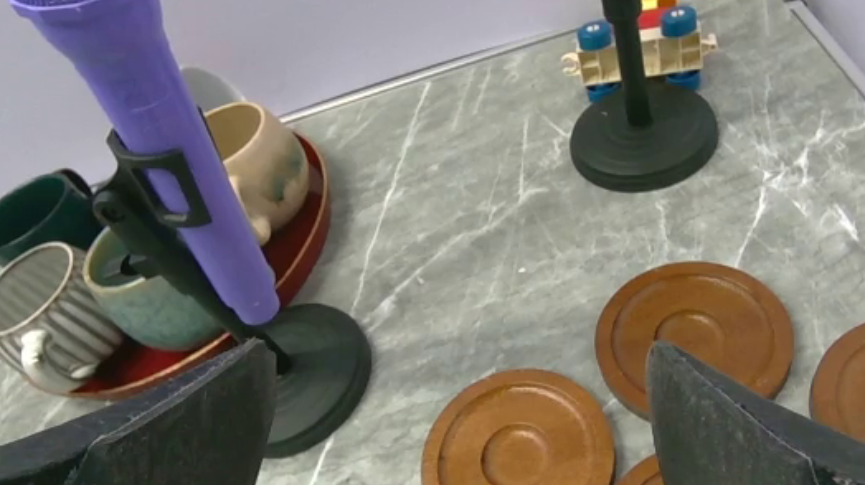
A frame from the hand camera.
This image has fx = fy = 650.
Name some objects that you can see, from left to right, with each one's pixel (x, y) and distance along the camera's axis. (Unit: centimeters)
- light green mug: [152, 312], 44.0 cm
- beige ceramic mug: [266, 164], 50.2 cm
- red tray: [293, 253], 52.3 cm
- black microphone stand: [322, 357], 43.7 cm
- toy train car: [675, 48], 49.9 cm
- brown wooden coaster: [727, 319], 37.6 cm

